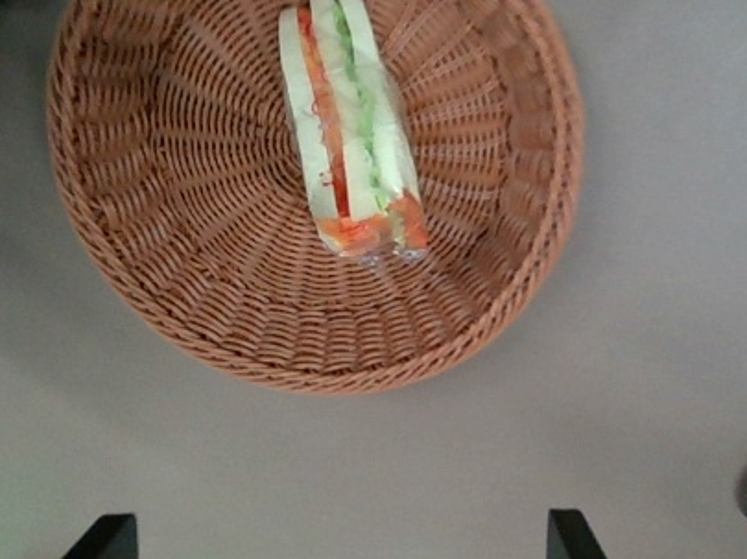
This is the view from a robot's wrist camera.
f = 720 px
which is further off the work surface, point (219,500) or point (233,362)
Point (233,362).
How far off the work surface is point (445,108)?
0.018 metres.
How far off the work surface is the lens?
0.437 metres.
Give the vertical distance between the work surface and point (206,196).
0.016 metres.
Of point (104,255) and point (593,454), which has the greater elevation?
Point (104,255).
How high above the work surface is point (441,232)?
0.018 metres.
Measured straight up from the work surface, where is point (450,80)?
0.016 metres.
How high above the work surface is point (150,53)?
0.016 metres.
